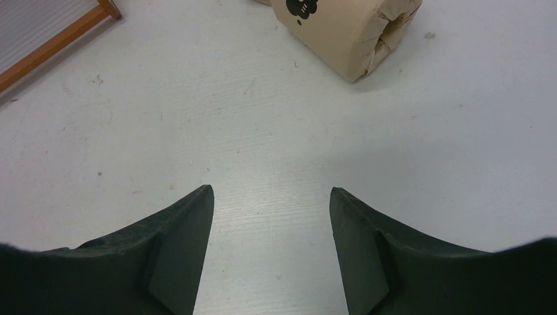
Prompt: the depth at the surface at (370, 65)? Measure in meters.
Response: 0.277

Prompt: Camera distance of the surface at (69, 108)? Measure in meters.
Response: 0.359

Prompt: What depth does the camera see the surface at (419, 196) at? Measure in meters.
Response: 0.262

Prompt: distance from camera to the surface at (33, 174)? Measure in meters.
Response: 0.341

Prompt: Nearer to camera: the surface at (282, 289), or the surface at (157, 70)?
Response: surface at (282, 289)

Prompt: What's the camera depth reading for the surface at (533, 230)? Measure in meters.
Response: 0.239

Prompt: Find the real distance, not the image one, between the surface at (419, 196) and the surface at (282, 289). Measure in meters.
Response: 0.152

